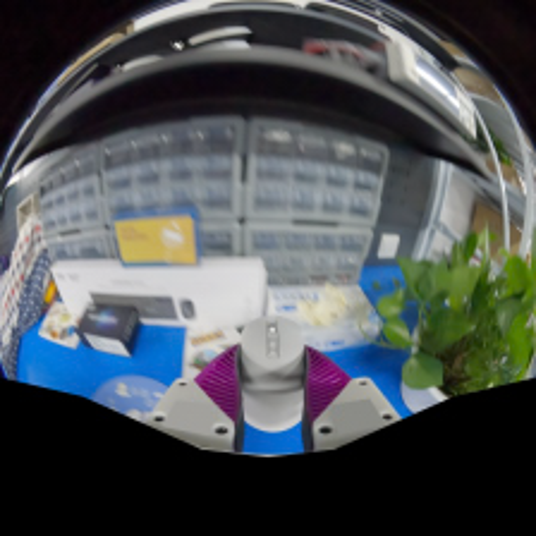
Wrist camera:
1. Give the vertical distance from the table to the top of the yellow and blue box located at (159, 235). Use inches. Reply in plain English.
It reaches 9.2 inches.
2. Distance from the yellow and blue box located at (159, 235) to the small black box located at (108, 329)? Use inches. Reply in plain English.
8.2 inches or so.
